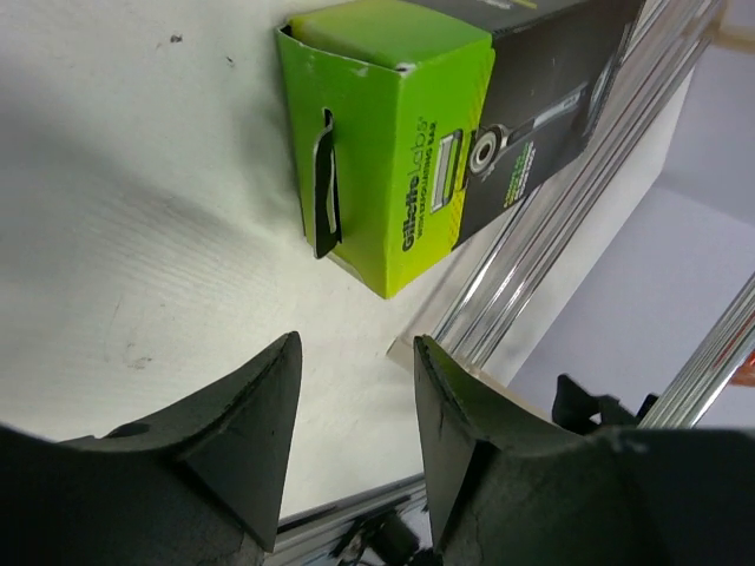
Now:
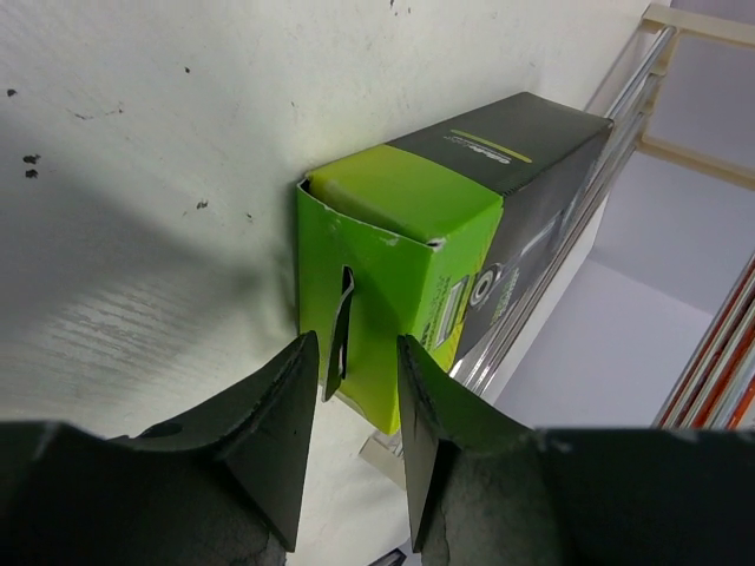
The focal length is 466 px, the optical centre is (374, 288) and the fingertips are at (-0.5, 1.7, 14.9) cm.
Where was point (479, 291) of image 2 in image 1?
[480, 156]
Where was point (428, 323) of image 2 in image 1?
[416, 176]
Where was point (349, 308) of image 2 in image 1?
[331, 153]
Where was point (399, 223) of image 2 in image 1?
[369, 52]
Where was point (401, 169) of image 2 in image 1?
[381, 10]
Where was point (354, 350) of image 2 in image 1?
[347, 212]
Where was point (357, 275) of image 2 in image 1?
[336, 118]
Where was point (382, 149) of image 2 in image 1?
[373, 1]
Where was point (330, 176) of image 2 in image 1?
[309, 18]
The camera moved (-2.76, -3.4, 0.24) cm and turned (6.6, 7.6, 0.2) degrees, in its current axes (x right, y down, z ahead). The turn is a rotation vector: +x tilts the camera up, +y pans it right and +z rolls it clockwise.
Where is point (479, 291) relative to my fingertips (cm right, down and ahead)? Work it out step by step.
Same point in image 1: (480, 156)
Lens distortion: small
Corrected for the turn = (480, 156) rotated by (-6.6, -7.6, -0.2) degrees = (414, 214)
Parallax in y = 214 - 291 = -77 px
Pixels from centre = 214 - 288 = -74 px
Depth = (focal length * move down - pixels from centre * move ahead) / parallax = (466 * (-3.4) - (-74) * 0.24) / (-77) = (-1584.4 - (-17.76)) / (-77) = -1566.64 / (-77) = 20.3 cm
Right of the camera = (x - centre x) * depth / focal length = (479 - 374) * 20.3 / 466 = 4.6 cm
Down from the camera = (y - centre y) * depth / focal length = (291 - 288) * 20.3 / 466 = 0.1 cm
Offset = (right, down, depth) - fingertips = (4.6, 0.1, 20.3) - (-0.5, 1.7, 14.9) = (5.1, -1.6, 5.4) cm
If I closed now, would that point be between the fingertips? no
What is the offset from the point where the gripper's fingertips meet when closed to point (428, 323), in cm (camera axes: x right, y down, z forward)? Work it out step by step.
Same point in image 1: (416, 176)
Lens distortion: small
Corrected for the turn = (416, 176) rotated by (-6.6, -7.6, -0.2) degrees = (353, 232)
Parallax in y = 232 - 323 = -91 px
Pixels from centre = 232 - 288 = -56 px
Depth = (focal length * move down - pixels from centre * move ahead) / parallax = (466 * (-3.4) - (-56) * 0.24) / (-91) = (-1584.4 - (-13.44)) / (-91) = -1570.96 / (-91) = 17.3 cm
Right of the camera = (x - centre x) * depth / focal length = (428 - 374) * 17.3 / 466 = 2.0 cm
Down from the camera = (y - centre y) * depth / focal length = (323 - 288) * 17.3 / 466 = 1.3 cm
Offset = (right, down, depth) - fingertips = (2.0, 1.3, 17.3) - (-0.5, 1.7, 14.9) = (2.5, -0.4, 2.4) cm
If I closed now, would that point be between the fingertips? no
